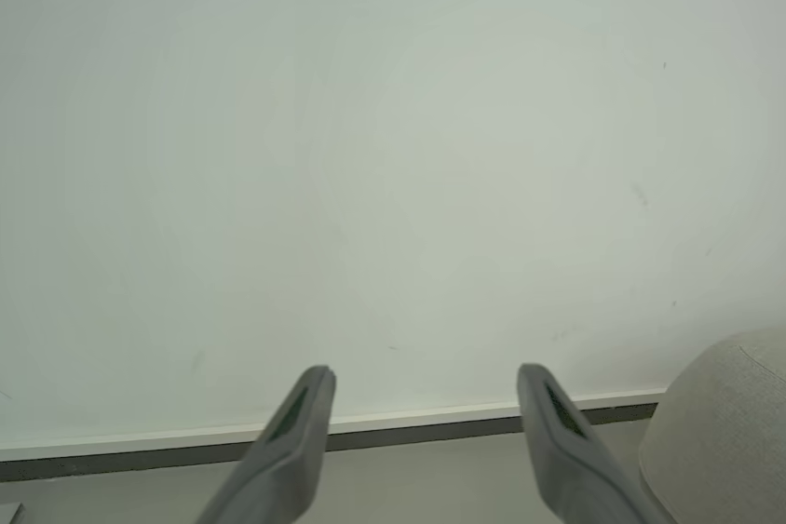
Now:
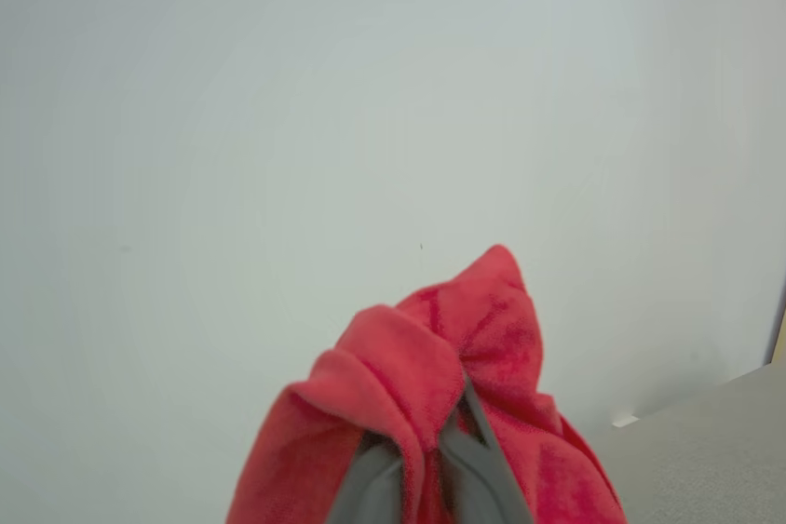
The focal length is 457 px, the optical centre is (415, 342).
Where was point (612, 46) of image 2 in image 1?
out of view
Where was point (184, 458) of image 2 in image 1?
[391, 244]
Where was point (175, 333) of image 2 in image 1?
[404, 117]
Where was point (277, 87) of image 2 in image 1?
out of view
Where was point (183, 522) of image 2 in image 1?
[380, 304]
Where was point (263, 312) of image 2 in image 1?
[484, 110]
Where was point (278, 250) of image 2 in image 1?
[513, 42]
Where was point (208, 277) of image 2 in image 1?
[442, 62]
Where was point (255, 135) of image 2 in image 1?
out of view
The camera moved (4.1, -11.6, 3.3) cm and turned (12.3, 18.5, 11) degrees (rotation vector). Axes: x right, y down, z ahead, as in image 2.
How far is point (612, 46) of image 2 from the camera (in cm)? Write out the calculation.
In image 1: out of view, so can't triangulate
Depth ~ 76.1 cm
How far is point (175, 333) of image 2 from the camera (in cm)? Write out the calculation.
In image 1: (404, 117)
Lens distortion: small
Corrected for the turn = (404, 117) rotated by (-12.3, -18.5, -11) degrees = (223, 237)
Parallax in y = 237 - 333 = -96 px
Pixels from centre = 237 - 342 = -105 px
Depth = (focal length * move down - pixels from centre * move ahead) / parallax = (457 * (-11.6) - (-105) * 3.3) / (-96) = (-5301.2 - (-346.5)) / (-96) = -4954.7 / (-96) = 51.6 cm
